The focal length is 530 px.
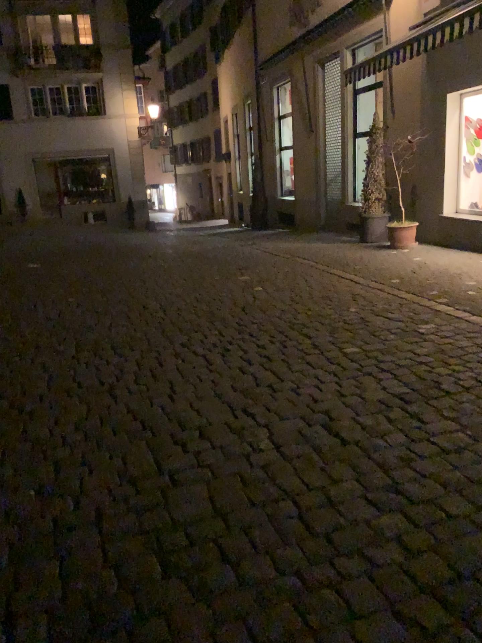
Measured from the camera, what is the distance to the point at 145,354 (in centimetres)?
409

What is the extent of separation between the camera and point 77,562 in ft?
6.15

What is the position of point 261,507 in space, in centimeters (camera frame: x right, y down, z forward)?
(9, 78, 216)

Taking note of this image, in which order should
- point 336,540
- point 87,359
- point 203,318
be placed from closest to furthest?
point 336,540
point 87,359
point 203,318

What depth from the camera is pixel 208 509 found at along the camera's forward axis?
2.15 metres

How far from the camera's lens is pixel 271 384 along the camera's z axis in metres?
3.40

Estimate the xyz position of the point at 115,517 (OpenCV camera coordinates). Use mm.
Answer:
(-498, 812, 2139)

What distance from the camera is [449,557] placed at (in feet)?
5.96

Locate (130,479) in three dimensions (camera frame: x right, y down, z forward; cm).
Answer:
(-50, 75, 242)

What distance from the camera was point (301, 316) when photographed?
4906mm

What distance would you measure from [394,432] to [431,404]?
0.42 metres

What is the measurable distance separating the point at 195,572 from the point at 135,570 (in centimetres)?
21

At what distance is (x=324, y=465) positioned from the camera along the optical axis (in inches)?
96.3

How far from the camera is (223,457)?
257cm

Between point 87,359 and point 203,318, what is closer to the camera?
point 87,359

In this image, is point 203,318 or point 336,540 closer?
point 336,540

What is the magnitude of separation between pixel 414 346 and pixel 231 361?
4.53ft

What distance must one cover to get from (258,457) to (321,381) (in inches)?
39.2

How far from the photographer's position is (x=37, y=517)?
216 cm

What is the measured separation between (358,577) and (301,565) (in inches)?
7.7

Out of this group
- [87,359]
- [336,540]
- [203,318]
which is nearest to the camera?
[336,540]

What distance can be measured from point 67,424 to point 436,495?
1.95 metres
